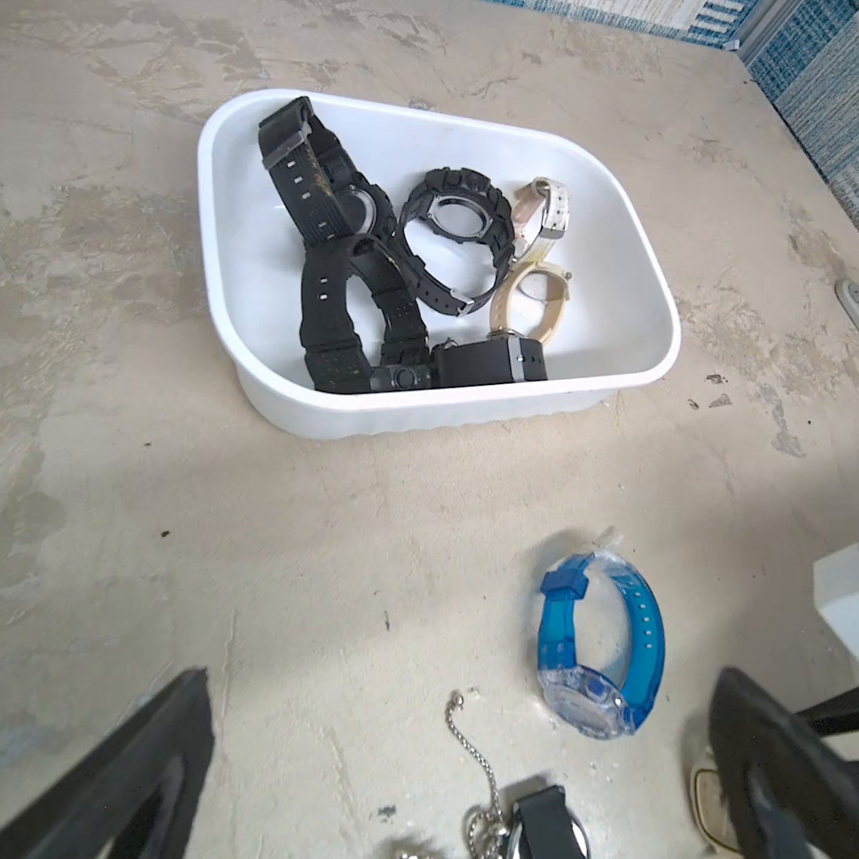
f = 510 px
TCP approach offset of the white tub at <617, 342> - 248mm
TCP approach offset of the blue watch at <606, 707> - 73mm
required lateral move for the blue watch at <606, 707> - right
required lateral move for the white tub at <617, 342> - right
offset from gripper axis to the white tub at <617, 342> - right by 99mm / down by 28mm
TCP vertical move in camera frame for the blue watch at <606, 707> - down
